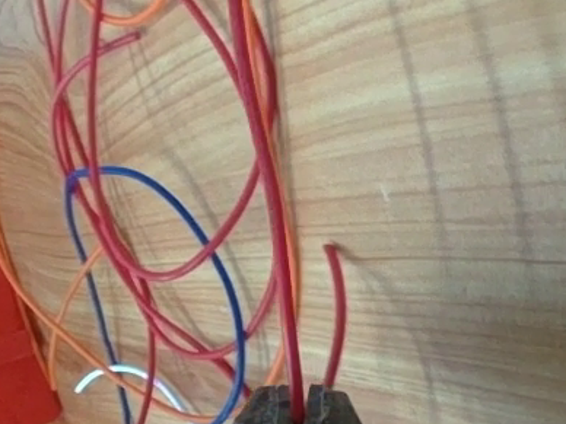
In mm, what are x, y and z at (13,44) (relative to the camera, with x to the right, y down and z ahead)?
(-83, -51, 297)

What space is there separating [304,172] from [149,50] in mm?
61

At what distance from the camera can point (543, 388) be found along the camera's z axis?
0.437 ft

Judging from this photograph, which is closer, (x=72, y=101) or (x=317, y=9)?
(x=317, y=9)

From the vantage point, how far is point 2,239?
14.70 inches

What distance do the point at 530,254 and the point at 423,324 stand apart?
0.030 meters

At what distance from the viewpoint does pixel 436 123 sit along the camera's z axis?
139 millimetres

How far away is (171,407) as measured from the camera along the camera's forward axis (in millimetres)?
257

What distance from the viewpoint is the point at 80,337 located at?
12.61 inches

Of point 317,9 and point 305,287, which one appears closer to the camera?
point 317,9

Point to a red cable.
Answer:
(288, 308)

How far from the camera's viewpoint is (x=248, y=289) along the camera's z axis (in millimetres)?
204

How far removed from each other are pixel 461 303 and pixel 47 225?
204mm

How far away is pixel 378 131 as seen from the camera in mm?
152

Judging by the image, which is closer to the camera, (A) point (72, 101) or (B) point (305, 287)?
(B) point (305, 287)

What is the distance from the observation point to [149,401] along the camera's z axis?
0.900 feet

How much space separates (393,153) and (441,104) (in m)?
0.015

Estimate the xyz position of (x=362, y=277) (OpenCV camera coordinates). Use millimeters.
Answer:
(14, 12, 166)
